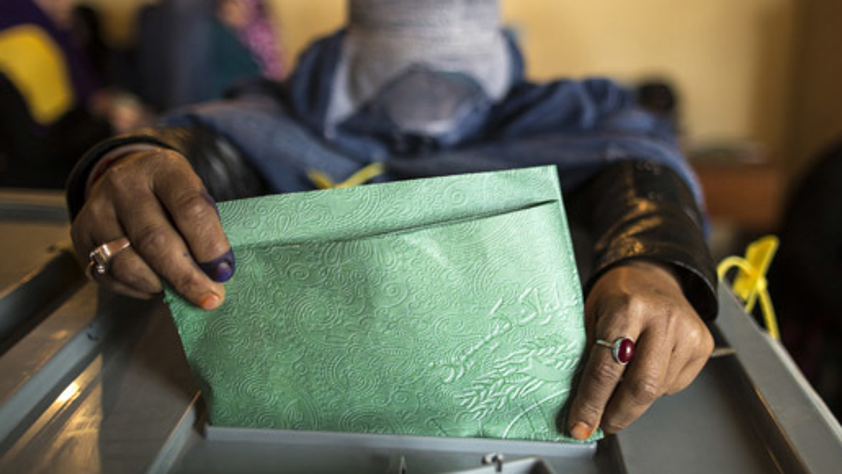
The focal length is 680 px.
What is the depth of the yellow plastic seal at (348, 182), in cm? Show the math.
Edges: (309, 179), (384, 169)
Actual span ≈ 10.0 cm
Apparent span = √((384 - 309)² + (179 - 169)²) = 76 px
Depth = focal length · actual span / apparent span = 680 · 10.0 / 76 = 89.5 cm
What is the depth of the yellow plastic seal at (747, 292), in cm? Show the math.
Edges: (774, 235), (775, 340)
Actual span ≈ 10.4 cm
Apparent span = √((775 - 774)² + (340 - 235)²) = 105 px
Depth = focal length · actual span / apparent span = 680 · 10.4 / 105 = 67.4 cm
